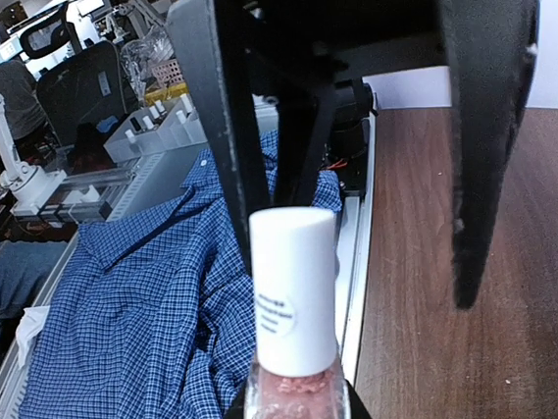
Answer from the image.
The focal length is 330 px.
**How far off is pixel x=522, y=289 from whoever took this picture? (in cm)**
Maybe 29.7 centimeters.

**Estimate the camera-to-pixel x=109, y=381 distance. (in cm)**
Close to 34.1 centimeters.

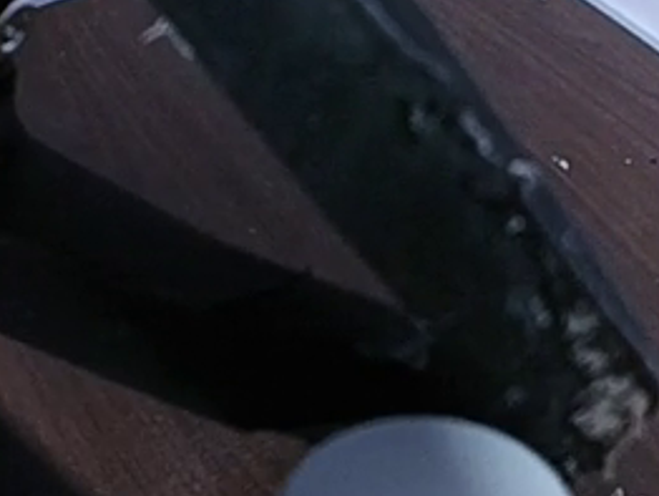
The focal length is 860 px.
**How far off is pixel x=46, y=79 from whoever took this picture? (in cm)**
Maybe 57.9 centimeters.

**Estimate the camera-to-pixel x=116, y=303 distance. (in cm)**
Close to 6.5 centimeters.

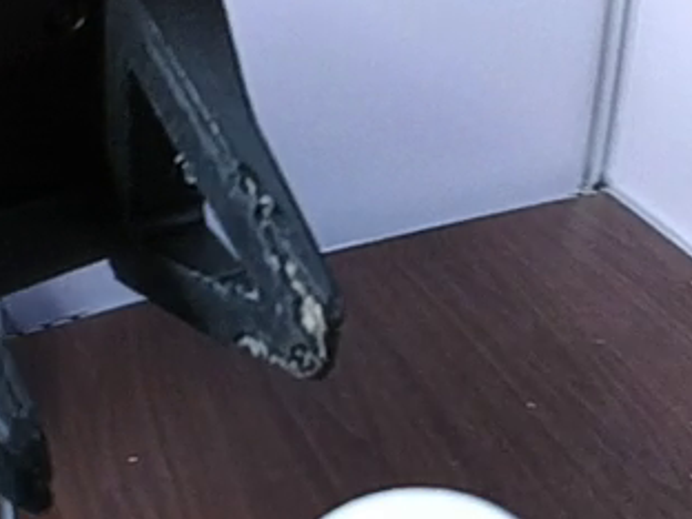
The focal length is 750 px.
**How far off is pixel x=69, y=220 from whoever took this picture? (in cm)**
Maybe 14.5 centimeters.

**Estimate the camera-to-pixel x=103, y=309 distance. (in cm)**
Close to 74.3 centimeters.

